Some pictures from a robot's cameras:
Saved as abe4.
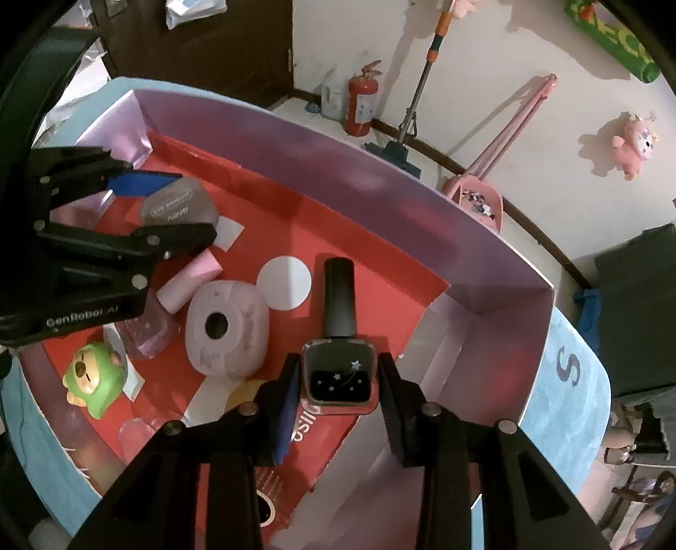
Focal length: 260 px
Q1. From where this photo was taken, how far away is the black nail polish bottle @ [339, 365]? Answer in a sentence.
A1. The distance from the camera to the black nail polish bottle @ [339, 365] is 0.105 metres.

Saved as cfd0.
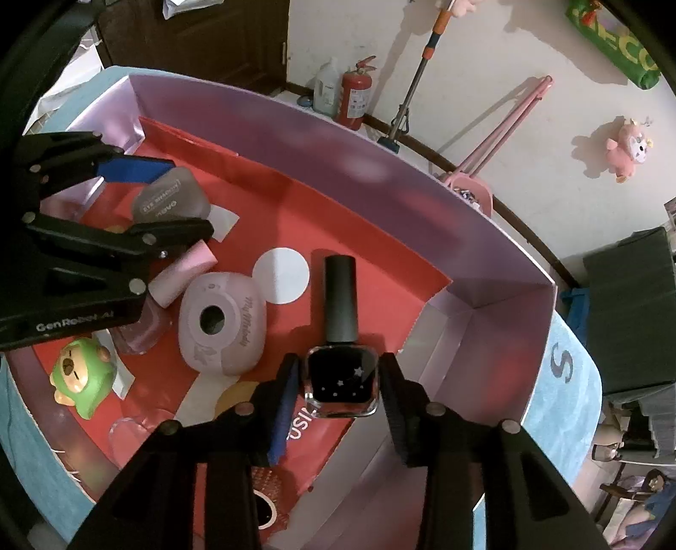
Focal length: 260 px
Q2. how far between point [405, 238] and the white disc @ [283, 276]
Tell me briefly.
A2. Straight-line distance, point [405, 238] to the white disc @ [283, 276]: 0.068 metres.

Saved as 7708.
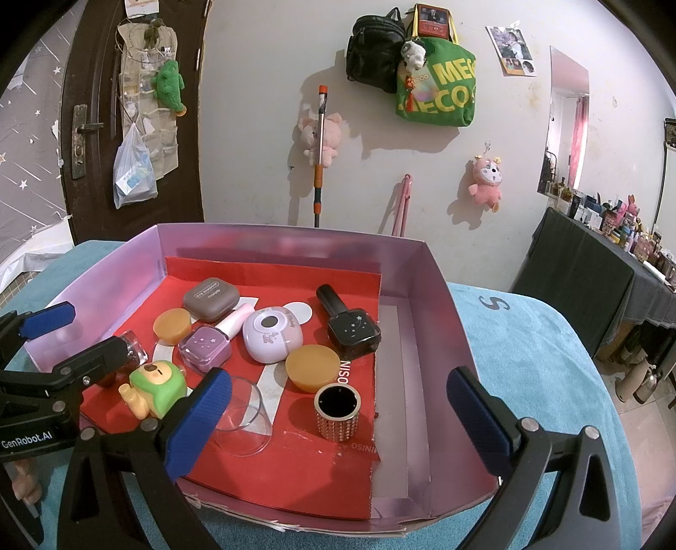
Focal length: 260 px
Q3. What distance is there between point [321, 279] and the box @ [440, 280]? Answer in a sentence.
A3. A string stretched from point [321, 279] to the box @ [440, 280] would measure 0.119 metres.

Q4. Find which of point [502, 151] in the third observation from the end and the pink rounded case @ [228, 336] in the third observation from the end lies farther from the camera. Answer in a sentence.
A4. Looking at point [502, 151] in the third observation from the end and the pink rounded case @ [228, 336] in the third observation from the end, the one further back is point [502, 151] in the third observation from the end.

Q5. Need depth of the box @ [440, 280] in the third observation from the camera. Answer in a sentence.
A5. The box @ [440, 280] in the third observation sits 0.181 metres from the camera.

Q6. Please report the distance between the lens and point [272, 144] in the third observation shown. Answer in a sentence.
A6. Seen from the camera, point [272, 144] in the third observation shown lies at a depth of 1.093 metres.

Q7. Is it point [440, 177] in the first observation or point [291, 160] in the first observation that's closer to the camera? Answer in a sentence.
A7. Comparing how far point [440, 177] in the first observation and point [291, 160] in the first observation are from the camera, the nearer is point [291, 160] in the first observation.

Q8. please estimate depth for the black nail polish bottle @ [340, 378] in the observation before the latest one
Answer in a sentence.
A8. Along the camera's viewing axis, the black nail polish bottle @ [340, 378] in the observation before the latest one is 0.108 metres out.

